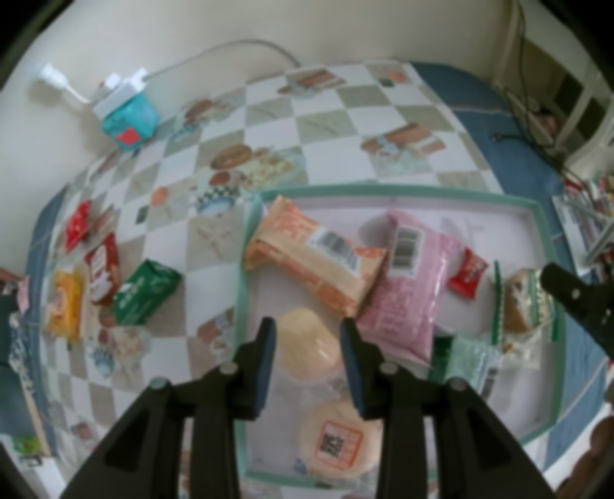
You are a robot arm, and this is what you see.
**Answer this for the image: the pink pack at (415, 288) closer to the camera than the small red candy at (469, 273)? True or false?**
true

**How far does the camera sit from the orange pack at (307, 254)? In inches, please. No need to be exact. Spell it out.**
six inches

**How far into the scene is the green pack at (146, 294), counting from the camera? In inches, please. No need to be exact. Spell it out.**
six inches

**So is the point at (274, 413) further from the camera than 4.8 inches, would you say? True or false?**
true

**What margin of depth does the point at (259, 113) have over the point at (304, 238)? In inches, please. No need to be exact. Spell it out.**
five inches

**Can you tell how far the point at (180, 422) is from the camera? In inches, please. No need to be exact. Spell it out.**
two inches

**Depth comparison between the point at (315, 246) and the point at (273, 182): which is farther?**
the point at (273, 182)

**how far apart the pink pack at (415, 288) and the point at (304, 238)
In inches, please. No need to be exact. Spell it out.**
three inches

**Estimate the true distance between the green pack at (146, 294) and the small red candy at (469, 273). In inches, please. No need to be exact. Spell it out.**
ten inches

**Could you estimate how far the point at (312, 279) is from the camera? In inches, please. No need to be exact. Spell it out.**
six inches

